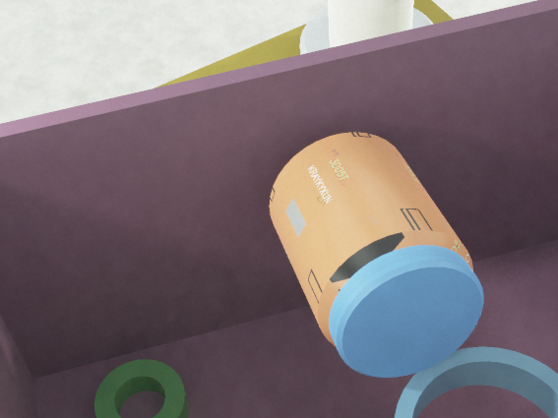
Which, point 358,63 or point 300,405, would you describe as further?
point 300,405

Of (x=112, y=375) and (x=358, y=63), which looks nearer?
(x=358, y=63)

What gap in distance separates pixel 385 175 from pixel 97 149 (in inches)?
5.80

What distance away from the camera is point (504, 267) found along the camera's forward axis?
65.4 cm

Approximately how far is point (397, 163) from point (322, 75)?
0.060 m

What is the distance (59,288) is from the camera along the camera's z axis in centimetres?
55.5

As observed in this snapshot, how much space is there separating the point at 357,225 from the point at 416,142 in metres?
0.129

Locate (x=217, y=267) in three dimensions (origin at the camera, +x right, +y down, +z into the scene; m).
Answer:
(-0.039, 0.036, 0.582)

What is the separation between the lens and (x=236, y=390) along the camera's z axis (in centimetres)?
60.4

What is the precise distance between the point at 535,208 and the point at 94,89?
144.5 cm

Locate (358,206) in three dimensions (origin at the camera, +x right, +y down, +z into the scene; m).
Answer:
(0.038, -0.001, 0.441)

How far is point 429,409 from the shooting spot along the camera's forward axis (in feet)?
1.931

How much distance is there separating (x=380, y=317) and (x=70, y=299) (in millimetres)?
223

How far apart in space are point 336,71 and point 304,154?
4.6cm

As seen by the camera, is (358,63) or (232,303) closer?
(358,63)

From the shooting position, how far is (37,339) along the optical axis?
0.587 m

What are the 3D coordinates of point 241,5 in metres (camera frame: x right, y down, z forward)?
(-0.084, -0.457, 2.092)

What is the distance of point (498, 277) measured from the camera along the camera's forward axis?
2.129 ft

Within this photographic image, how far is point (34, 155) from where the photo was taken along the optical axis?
471 millimetres

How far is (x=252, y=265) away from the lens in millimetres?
590

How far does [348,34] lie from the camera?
732mm
